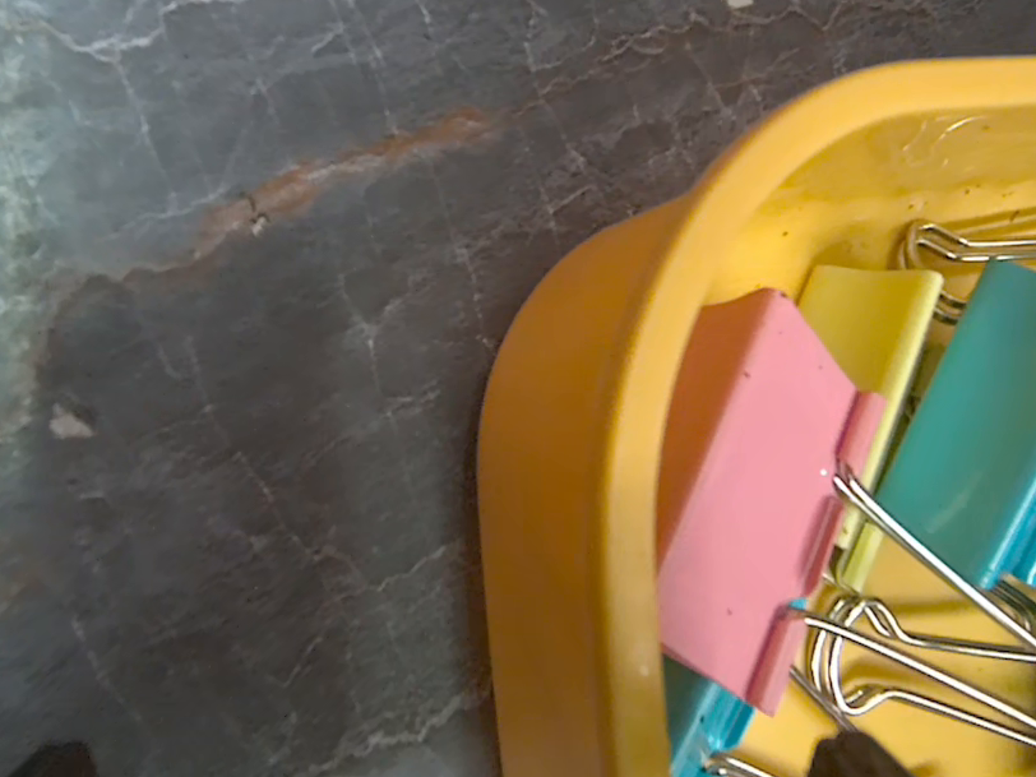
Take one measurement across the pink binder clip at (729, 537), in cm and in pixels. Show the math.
True size: about 5.2 cm
Edges: (683, 665), (807, 321)
Size in the image = sqrt((807 - 683)^2 + (665 - 321)^2) = 366 px
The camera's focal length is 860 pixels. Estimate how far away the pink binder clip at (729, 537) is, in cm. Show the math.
Distance = focal length * true size / size in the image = 860 * 5.2 / 366 = 12.2 cm
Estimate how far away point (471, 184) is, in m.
0.153
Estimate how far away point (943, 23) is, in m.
0.197
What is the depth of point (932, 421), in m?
0.160
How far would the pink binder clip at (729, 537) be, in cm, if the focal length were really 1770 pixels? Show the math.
Distance = focal length * true size / size in the image = 1770 * 5.2 / 366 = 25.1 cm
